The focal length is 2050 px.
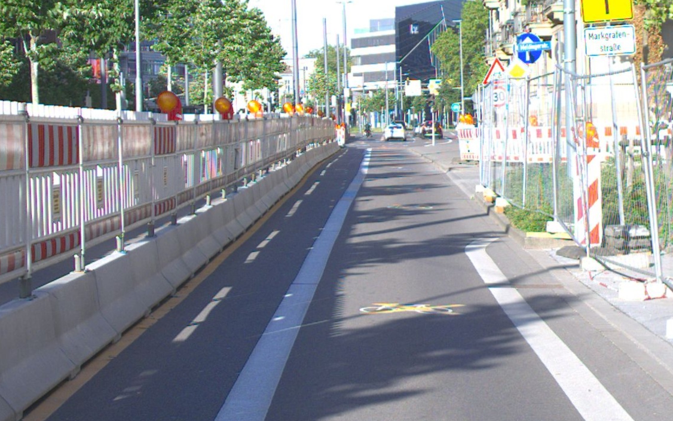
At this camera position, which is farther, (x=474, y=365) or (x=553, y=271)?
(x=553, y=271)

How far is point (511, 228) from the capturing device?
30.4m

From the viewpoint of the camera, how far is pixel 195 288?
61.4 feet

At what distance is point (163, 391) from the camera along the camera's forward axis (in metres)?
12.0

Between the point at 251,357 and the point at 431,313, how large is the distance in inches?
148

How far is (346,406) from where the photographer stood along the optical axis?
11415mm

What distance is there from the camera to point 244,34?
60703 mm

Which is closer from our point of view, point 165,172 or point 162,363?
point 162,363

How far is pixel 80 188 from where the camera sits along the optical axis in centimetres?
1322

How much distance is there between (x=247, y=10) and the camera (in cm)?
7014

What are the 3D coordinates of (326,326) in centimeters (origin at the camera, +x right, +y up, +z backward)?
(-8, -90, -1612)

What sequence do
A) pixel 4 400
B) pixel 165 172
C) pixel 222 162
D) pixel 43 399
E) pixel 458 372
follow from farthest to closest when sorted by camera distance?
pixel 222 162 > pixel 165 172 > pixel 458 372 > pixel 43 399 > pixel 4 400

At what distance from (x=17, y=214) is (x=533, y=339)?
528cm

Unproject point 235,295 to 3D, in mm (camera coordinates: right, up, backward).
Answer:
(-952, -792, -19278)

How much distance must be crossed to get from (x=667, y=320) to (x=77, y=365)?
6.08 meters

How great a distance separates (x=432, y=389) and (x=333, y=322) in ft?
14.3

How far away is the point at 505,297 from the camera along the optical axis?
19056 millimetres

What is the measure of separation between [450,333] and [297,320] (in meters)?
1.54

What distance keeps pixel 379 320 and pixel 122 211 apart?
8.17ft

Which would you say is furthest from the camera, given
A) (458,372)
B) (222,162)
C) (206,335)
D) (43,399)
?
(222,162)

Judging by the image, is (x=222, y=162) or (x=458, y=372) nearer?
(x=458, y=372)

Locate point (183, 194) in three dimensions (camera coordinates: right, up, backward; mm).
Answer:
(-1459, 157, -19615)

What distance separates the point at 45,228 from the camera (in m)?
11.8
